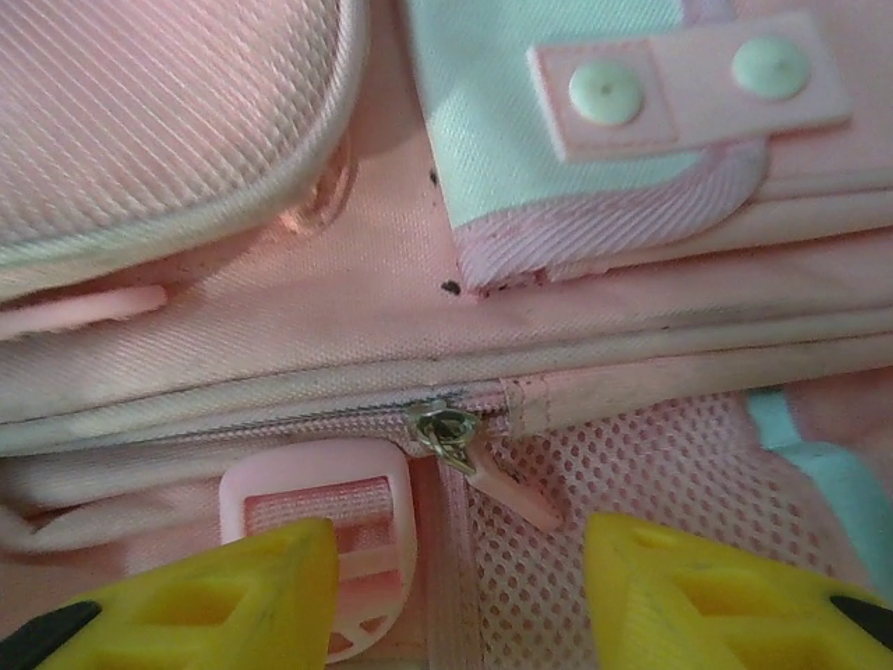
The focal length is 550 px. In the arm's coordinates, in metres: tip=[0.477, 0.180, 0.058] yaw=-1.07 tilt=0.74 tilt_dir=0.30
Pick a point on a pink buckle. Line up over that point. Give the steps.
Pink buckle: pixel (352, 482)
Going straight down, the gripper lands at: (441, 536)
Error right in the image: about -0.018 m
Error up in the image: about 0.010 m
Image right, in the arm's axes = (cos(yaw), sin(yaw)) = (cos(-1.07), sin(-1.07)) = (0.480, -0.877)
Image up, in the arm's axes = (-sin(yaw), cos(yaw)) = (0.877, 0.480)
Move = error right * image right + error up * image up = -0.018 * (0.480, -0.877) + 0.010 * (0.877, 0.480) = (0.000, 0.021) m
Goal = tip + move = (0.477, 0.180) + (0.000, 0.021) = (0.477, 0.201) m
Distance to move = sqrt(0.000^2 + 0.021^2) = 0.021 m
Lined up to begin with (within 0.02 m)? 0.021 >= 0.02, so no
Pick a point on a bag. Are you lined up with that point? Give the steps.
Bag: pixel (203, 390)
Going straight down, the gripper lands at: (441, 536)
Error right in the image: about -0.045 m
Error up in the image: about 0.027 m
Image right, in the arm's axes = (cos(yaw), sin(yaw)) = (cos(-1.07), sin(-1.07)) = (0.480, -0.877)
Image up, in the arm's axes = (-sin(yaw), cos(yaw)) = (0.877, 0.480)
Move = error right * image right + error up * image up = -0.045 * (0.480, -0.877) + 0.027 * (0.877, 0.480) = (0.002, 0.052) m
Goal = tip + move = (0.477, 0.180) + (0.002, 0.052) = (0.479, 0.232) m
Distance to move = sqrt(0.002^2 + 0.052^2) = 0.052 m
Lined up (within 0.02 m)? 0.052 >= 0.02, so no
